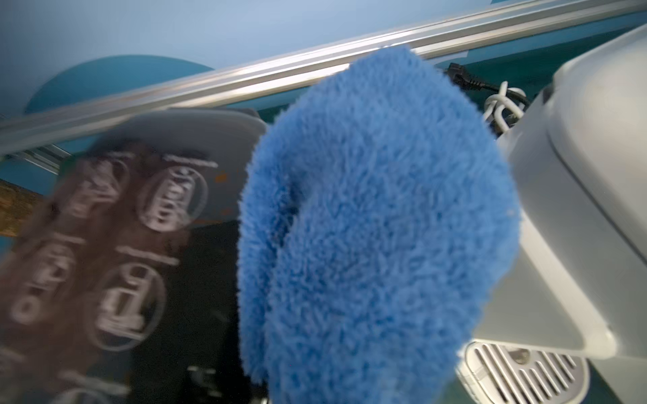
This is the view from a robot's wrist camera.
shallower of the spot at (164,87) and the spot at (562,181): The spot at (562,181).
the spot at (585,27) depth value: 31 cm.
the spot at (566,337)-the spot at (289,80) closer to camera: The spot at (566,337).
